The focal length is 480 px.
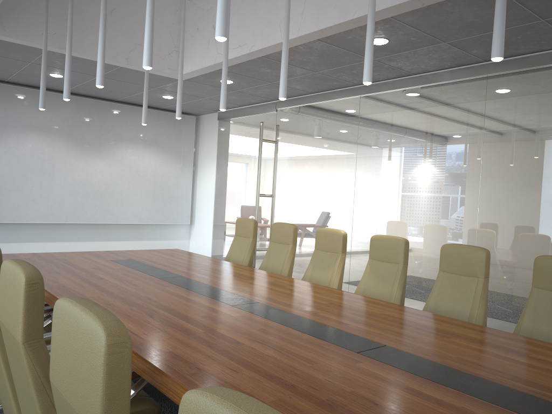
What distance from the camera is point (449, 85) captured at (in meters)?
6.20

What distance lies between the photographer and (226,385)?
82.2 inches

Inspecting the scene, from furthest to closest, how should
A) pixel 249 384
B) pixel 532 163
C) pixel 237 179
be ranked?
pixel 237 179
pixel 532 163
pixel 249 384

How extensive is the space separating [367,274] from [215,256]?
19.6ft

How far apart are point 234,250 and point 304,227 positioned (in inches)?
76.1

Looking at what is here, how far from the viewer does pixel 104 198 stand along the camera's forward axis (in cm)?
973

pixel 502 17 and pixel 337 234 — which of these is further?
pixel 337 234

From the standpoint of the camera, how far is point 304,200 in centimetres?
825

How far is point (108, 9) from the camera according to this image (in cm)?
662

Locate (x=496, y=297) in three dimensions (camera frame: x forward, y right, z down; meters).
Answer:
(5.66, 2.61, 1.07)

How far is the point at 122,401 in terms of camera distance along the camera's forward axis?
1.15 m

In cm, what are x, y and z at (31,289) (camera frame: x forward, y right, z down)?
(175, -89, 30)

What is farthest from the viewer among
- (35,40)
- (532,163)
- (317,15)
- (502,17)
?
(35,40)

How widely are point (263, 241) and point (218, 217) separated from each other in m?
1.67

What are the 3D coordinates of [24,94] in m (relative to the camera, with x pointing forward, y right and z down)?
(8.69, -4.57, -2.04)

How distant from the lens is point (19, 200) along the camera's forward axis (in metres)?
8.74

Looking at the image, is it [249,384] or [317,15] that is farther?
[317,15]

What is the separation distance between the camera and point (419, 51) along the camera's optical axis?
18.2 feet

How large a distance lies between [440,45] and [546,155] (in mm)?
1692

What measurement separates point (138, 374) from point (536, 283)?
2.95 metres

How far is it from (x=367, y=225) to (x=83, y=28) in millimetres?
4836

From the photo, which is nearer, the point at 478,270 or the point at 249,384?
the point at 249,384

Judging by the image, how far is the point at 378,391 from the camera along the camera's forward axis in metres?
2.11
